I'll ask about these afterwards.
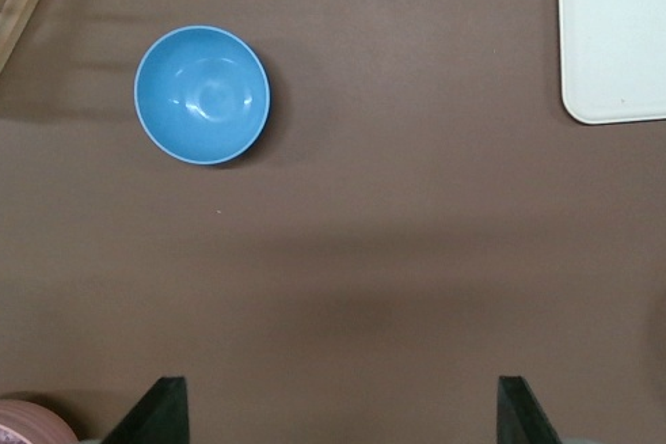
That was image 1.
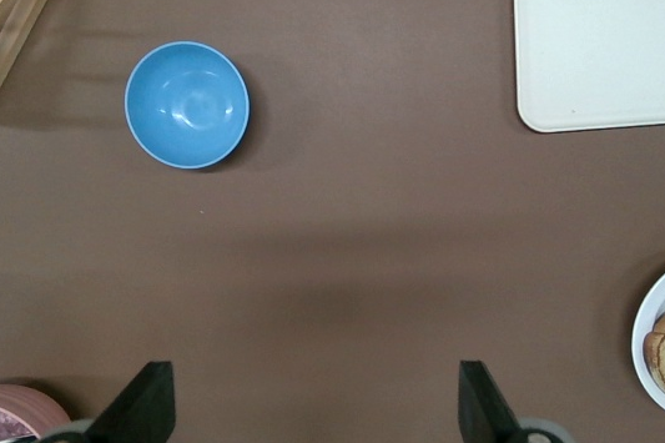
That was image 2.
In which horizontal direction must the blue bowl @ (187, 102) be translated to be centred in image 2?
right
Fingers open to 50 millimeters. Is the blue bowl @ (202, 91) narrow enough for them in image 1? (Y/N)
N
